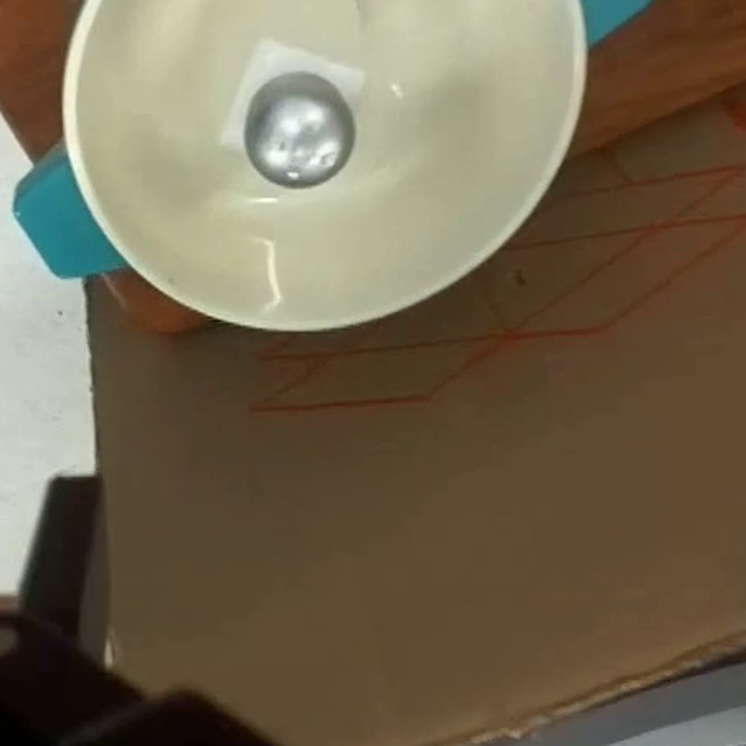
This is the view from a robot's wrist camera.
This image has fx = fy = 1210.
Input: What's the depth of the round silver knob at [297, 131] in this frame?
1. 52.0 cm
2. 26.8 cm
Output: 2
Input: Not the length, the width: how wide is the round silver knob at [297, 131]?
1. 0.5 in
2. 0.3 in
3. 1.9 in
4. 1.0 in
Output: 4
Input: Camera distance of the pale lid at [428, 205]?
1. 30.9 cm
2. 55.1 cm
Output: 1
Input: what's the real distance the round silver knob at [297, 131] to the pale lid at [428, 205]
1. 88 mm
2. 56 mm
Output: 2
